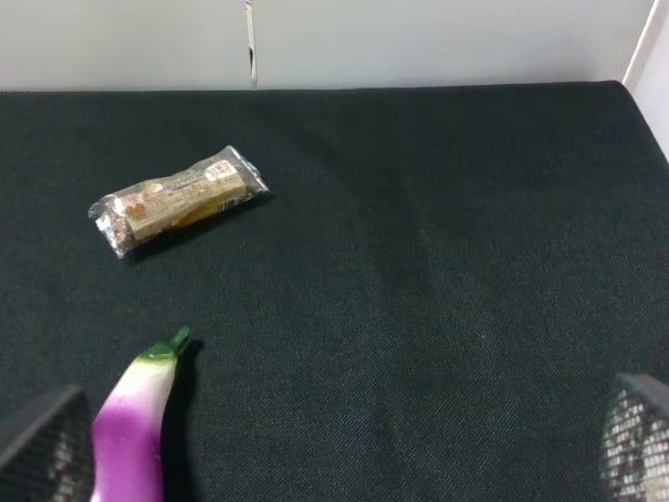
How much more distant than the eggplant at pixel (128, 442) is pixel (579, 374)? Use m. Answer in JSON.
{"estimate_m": 0.088}
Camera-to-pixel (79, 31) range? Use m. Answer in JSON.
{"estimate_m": 0.601}
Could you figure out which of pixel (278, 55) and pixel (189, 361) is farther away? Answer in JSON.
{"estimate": "pixel (278, 55)"}
